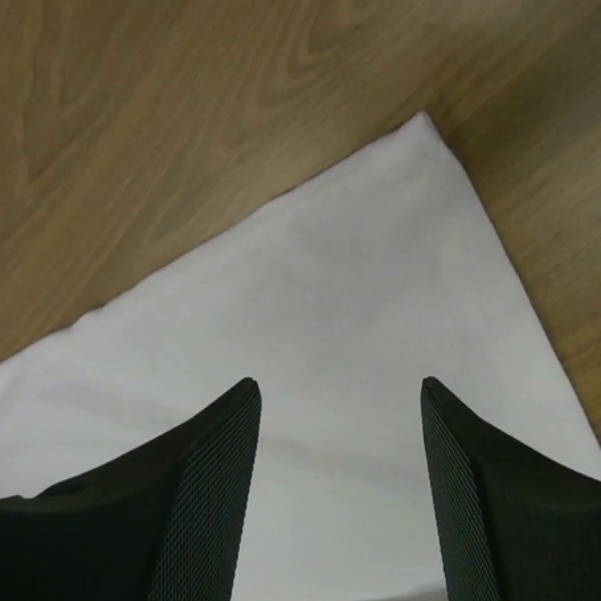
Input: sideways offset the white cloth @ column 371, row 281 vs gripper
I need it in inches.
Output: right 0.5 inches
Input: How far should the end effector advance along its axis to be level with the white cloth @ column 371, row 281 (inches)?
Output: about 3.0 inches
